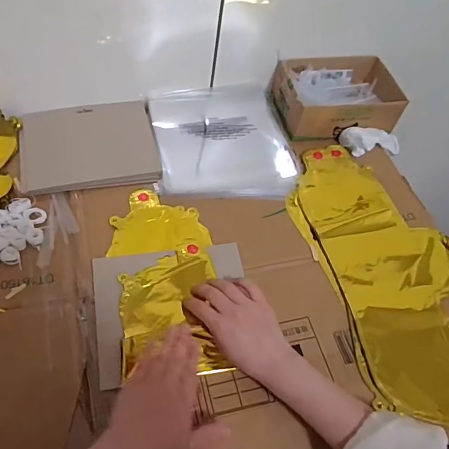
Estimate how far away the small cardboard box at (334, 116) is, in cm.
71.3
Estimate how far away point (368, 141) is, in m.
0.68
